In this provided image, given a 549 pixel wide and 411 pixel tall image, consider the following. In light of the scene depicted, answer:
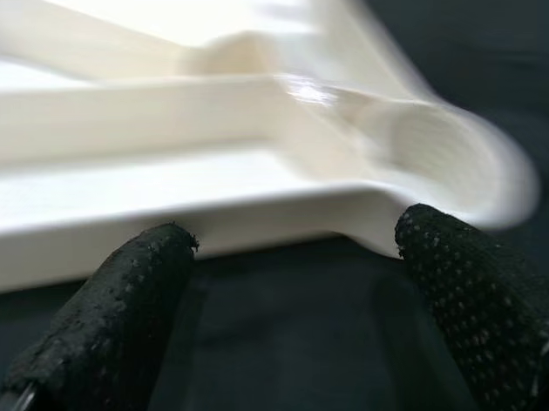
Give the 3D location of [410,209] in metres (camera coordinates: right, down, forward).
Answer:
(0.036, 0.001, 0.094)

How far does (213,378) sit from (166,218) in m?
0.05

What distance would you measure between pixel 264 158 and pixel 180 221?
0.06 metres

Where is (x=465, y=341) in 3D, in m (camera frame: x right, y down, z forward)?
(0.040, 0.029, 0.074)

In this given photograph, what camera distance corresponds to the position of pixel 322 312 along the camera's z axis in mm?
119

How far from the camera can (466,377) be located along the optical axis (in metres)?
0.08

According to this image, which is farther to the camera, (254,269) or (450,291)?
(254,269)

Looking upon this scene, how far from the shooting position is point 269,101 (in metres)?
0.15

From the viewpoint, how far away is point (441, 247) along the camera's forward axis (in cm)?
8.0

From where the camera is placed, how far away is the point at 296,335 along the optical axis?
0.374 feet

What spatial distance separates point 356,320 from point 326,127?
0.08 m

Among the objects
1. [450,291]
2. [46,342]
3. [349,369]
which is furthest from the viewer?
[349,369]

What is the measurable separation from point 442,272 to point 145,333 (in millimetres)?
65

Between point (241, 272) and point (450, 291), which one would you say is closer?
point (450, 291)

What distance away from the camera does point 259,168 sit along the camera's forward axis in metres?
0.15

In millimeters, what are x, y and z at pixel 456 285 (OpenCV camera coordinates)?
(39, 17, 76)

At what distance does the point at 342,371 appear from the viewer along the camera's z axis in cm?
10.9

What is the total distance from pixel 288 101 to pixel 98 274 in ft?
0.36

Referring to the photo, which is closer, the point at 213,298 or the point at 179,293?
the point at 179,293

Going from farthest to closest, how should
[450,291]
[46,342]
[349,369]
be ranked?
[349,369], [450,291], [46,342]

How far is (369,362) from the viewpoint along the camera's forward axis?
0.363 feet

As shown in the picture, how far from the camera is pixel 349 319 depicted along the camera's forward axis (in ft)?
0.39

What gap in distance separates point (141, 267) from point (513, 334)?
0.07 meters
